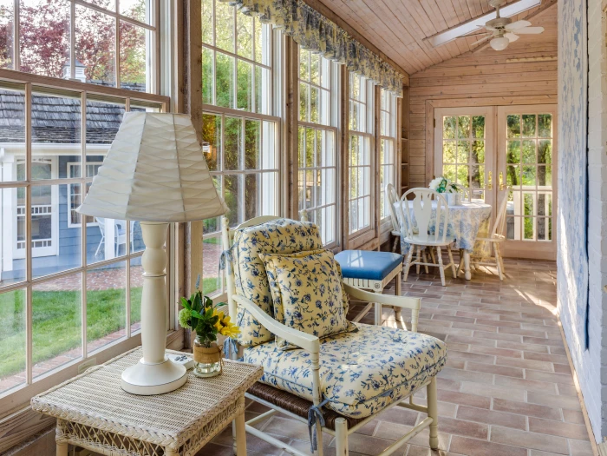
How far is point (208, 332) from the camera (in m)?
1.818
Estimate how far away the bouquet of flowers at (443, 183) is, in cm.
623.4
